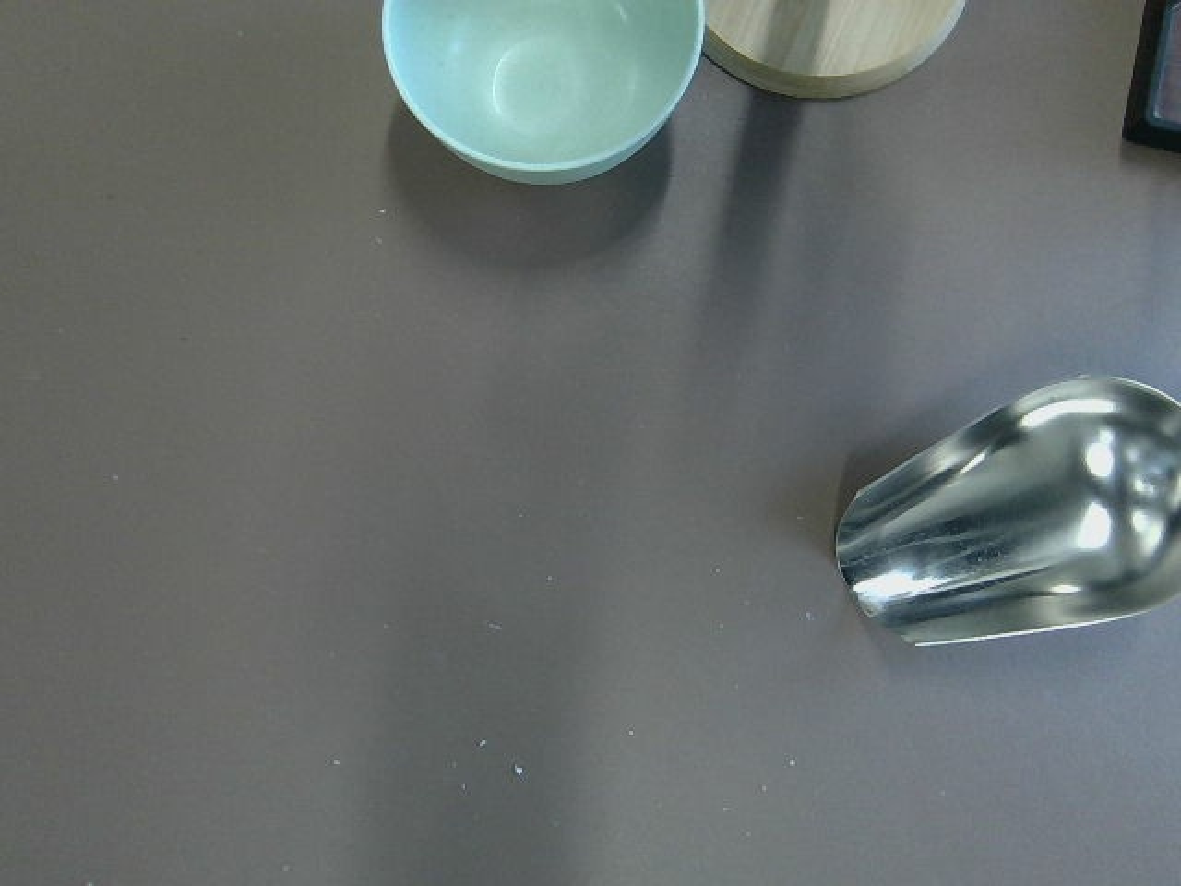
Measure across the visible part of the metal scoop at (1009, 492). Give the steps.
True span: about 9.4 cm
Edge pixels: (998, 409), (1029, 632)
Span in the image = sqrt((1029 - 998)^2 + (632 - 409)^2) = 225 px
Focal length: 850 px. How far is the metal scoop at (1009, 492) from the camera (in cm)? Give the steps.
Distance from the camera = focal length * true span / span in the image = 850 * 9.4 / 225 = 35.5 cm
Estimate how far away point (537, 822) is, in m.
0.367
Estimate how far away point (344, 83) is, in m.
0.414
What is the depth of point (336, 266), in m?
0.402
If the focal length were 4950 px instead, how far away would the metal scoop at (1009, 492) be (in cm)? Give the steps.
Distance from the camera = focal length * true span / span in the image = 4950 * 9.4 / 225 = 206.8 cm
